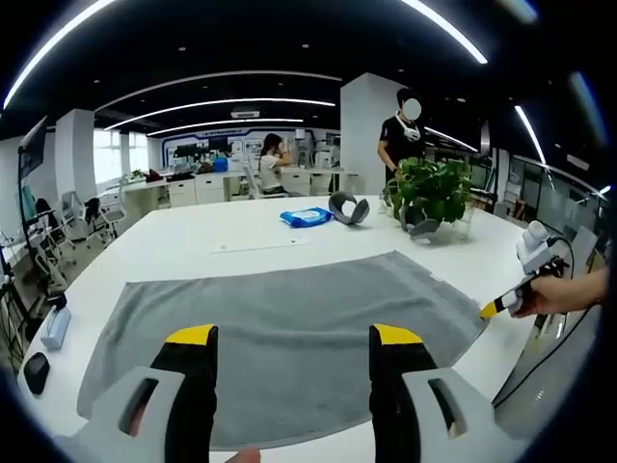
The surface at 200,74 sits 272.7 centimetres from the camera.
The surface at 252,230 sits 68.4 centimetres from the camera.
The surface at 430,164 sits 61.7 centimetres from the camera.
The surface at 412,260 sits 48.4 centimetres from the camera.
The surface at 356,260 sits 49.1 centimetres from the camera.
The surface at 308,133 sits 583.7 centimetres from the camera.
